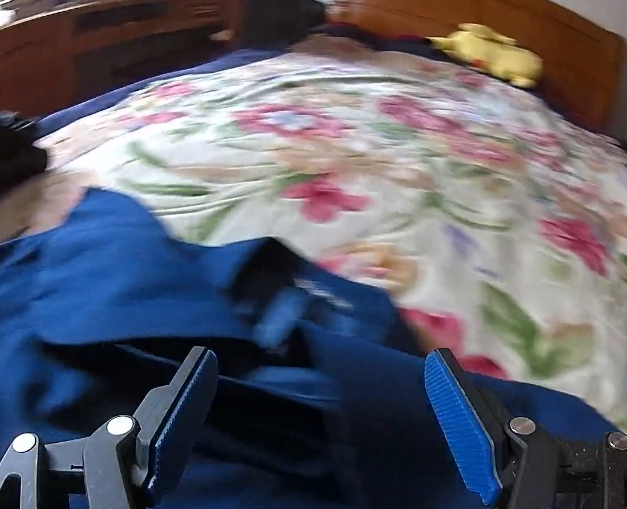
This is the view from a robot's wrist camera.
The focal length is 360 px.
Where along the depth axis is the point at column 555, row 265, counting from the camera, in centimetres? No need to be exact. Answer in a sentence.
The range from the camera to the point at column 555, row 265 is 45 cm.

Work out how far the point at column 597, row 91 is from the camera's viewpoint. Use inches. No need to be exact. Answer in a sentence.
The point at column 597, row 91 appears at a camera distance of 45 in.

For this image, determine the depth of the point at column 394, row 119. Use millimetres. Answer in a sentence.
The depth of the point at column 394, row 119 is 823 mm.

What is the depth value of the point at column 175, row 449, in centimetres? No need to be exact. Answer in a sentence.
From where the picture was taken, the point at column 175, row 449 is about 7 cm away.

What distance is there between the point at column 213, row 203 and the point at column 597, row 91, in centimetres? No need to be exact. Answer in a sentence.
The straight-line distance between the point at column 213, row 203 and the point at column 597, row 91 is 173 cm.

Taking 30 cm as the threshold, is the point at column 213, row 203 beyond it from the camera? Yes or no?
Yes.

